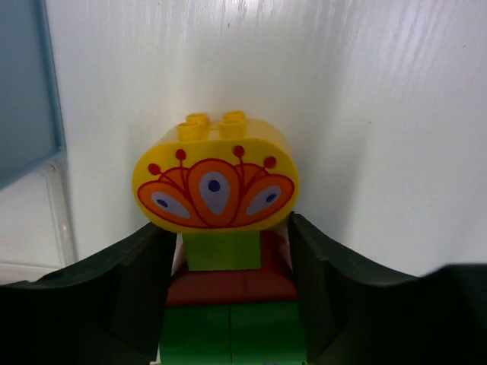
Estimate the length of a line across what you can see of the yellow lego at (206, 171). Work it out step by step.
True size ≈ 5.5 cm
Endpoints: (133, 175), (296, 168)
Size in the image = √((296 − 133)² + (175 − 168)²) = 163 px
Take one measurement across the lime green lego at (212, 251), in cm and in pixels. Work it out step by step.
True size ≈ 3.0 cm
Endpoints: (186, 252), (259, 250)
Size in the image = √((259 − 186)² + (252 − 250)²) = 73 px
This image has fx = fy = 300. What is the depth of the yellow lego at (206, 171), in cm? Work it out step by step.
Distance from the camera = focal length × true size ÷ size in the image = 300 × 5.5 ÷ 163 = 10.1 cm
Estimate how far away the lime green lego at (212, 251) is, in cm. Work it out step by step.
Distance from the camera = focal length × true size ÷ size in the image = 300 × 3.0 ÷ 73 = 12.3 cm
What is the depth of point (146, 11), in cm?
11.6
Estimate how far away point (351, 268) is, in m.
0.078
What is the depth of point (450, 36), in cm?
11.5
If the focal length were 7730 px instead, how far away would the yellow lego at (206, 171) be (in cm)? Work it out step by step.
Distance from the camera = focal length × true size ÷ size in the image = 7730 × 5.5 ÷ 163 = 260.8 cm
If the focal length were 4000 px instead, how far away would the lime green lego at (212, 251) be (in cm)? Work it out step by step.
Distance from the camera = focal length × true size ÷ size in the image = 4000 × 3.0 ÷ 73 = 164.4 cm
